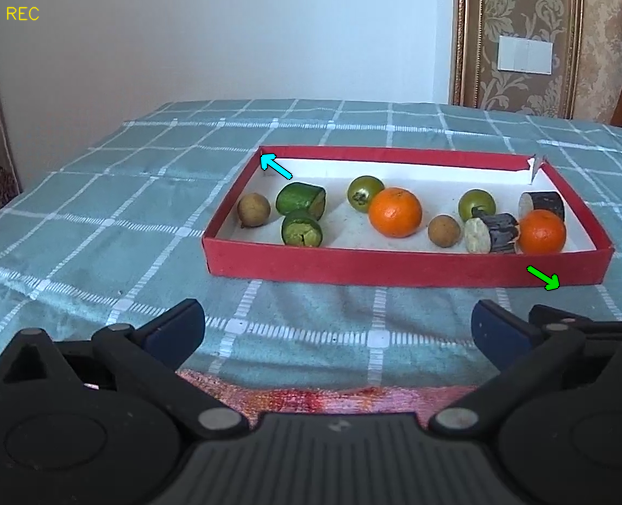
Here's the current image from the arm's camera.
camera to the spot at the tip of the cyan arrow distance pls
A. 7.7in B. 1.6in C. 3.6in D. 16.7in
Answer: D
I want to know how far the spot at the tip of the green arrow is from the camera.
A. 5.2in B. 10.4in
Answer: B
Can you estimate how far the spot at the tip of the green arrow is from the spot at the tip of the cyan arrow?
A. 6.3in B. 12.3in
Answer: B
